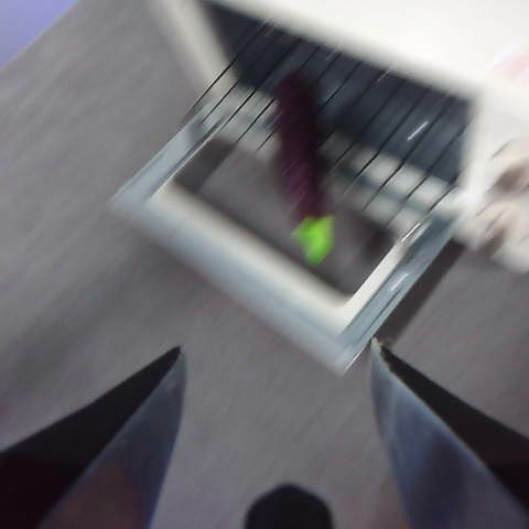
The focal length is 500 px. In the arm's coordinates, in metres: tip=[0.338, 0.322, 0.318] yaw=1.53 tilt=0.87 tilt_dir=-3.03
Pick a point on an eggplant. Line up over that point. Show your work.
Eggplant: pixel (297, 126)
Spot straight below the gripper: (342, 468)
Error right in the picture ~ -0.018 m
Error up in the picture ~ 0.244 m
Picture right, in the arm's axes = (cos(yaw), sin(yaw)) = (cos(1.53), sin(1.53)) = (0.041, 0.999)
Picture up, in the arm's axes = (-sin(yaw), cos(yaw)) = (-0.999, 0.041)
Move = error right * picture right + error up * picture up = -0.018 * (0.041, 0.999) + 0.244 * (-0.999, 0.041) = (-0.244, -0.008) m
New position = tip + move = (0.338, 0.322) + (-0.244, -0.008) = (0.094, 0.314) m
Length of the move = sqrt((-0.244)**2 + (-0.008)**2) = 0.244 m
Already lined up (within 0.02 m)? 0.244 >= 0.02, so no
